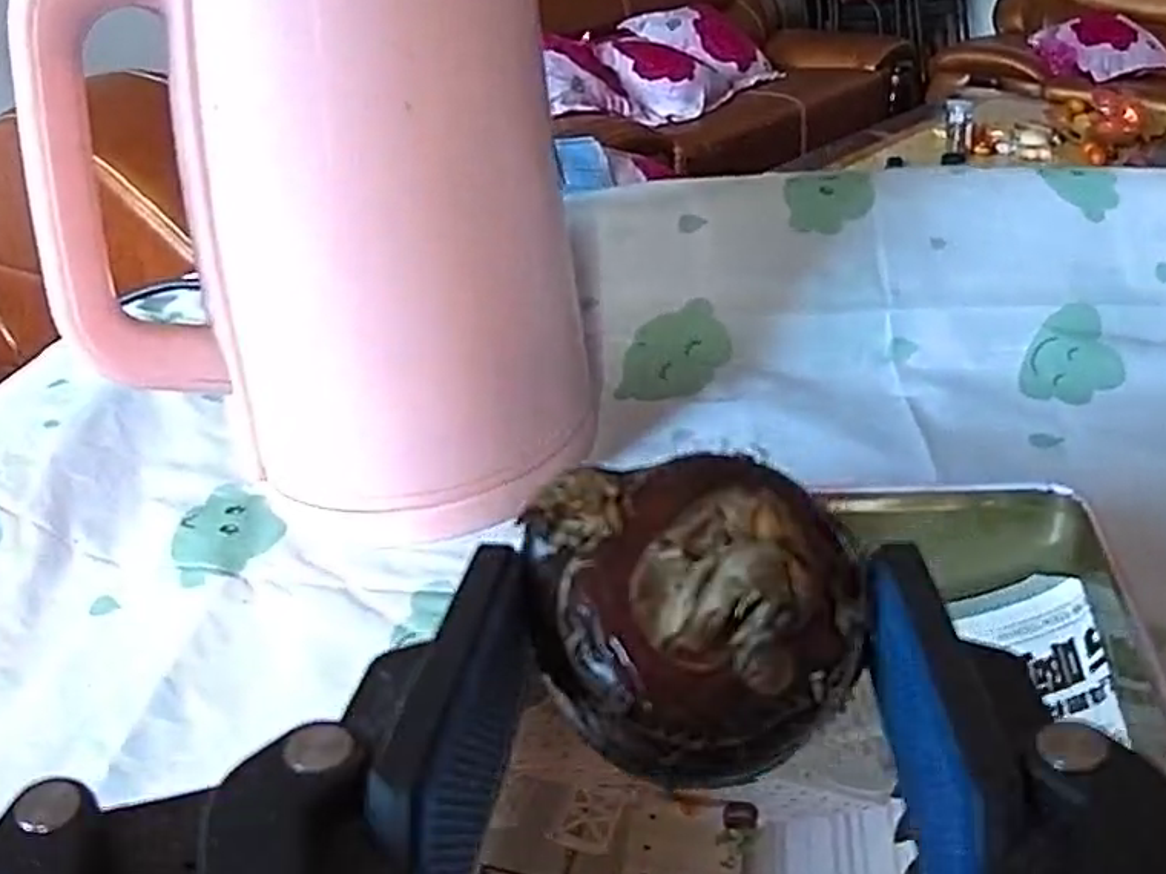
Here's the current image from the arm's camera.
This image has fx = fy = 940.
Input: Suppose the robot spins its wrist half a turn around the camera's viewing axis. Would the dark brown fruit at x=700, y=640 then appear right or left of the pink kettle? Answer in JSON.
Output: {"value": "left"}
Input: Would a sticker reading 'bigger of the pair' be misplaced if it went on the pink kettle rather than the dark brown fruit at x=700, y=640? Answer in JSON.
Output: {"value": "no"}
Input: If the photo were rotated 90 degrees counterclockwise, would the dark brown fruit at x=700, y=640 appear below or above the pink kettle? Answer in JSON.
Output: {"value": "above"}
Input: If a banner gradually covered the image from the bottom up, which of the pink kettle or the dark brown fruit at x=700, y=640 would be hidden first? Answer in JSON.
Output: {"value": "the dark brown fruit"}
